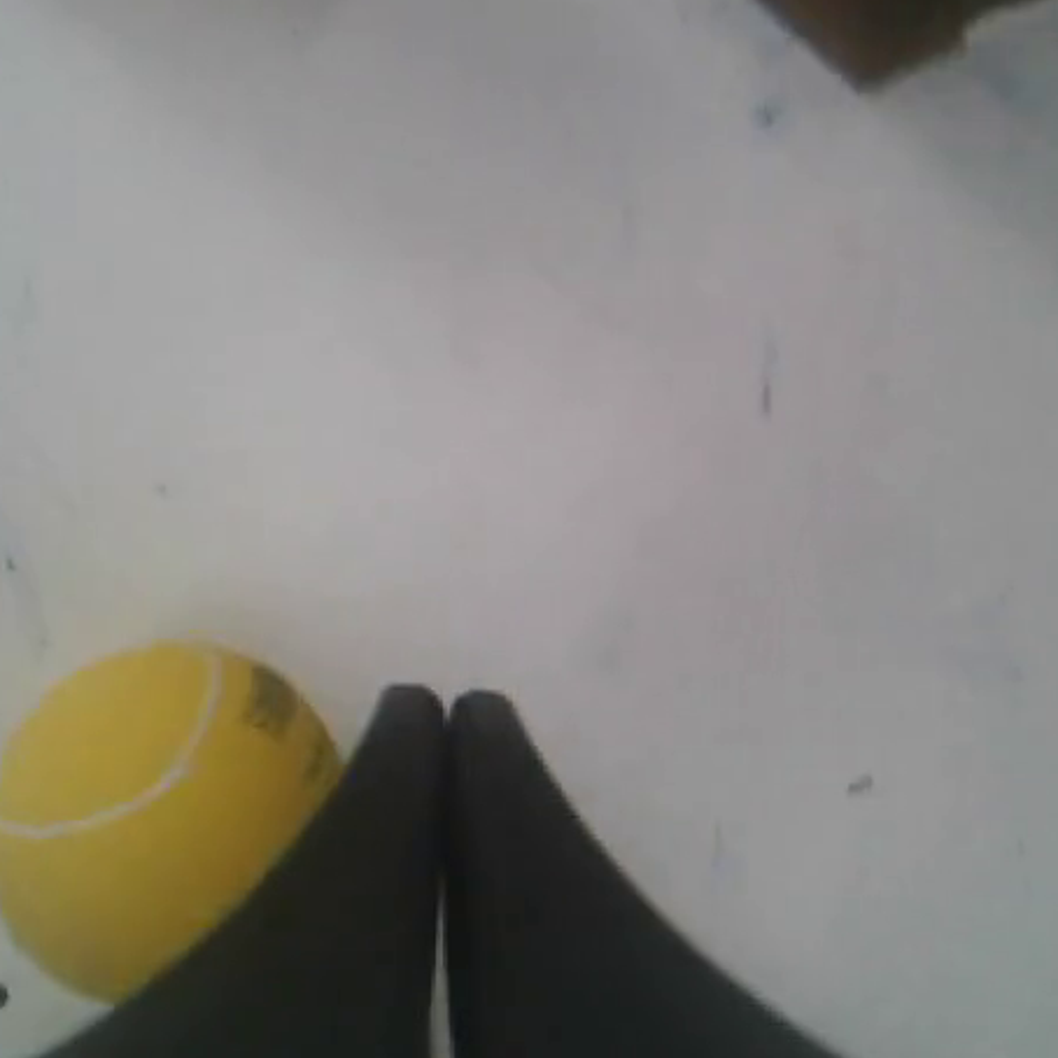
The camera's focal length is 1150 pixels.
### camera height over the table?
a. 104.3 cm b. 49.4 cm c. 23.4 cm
c

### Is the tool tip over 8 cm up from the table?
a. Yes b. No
a

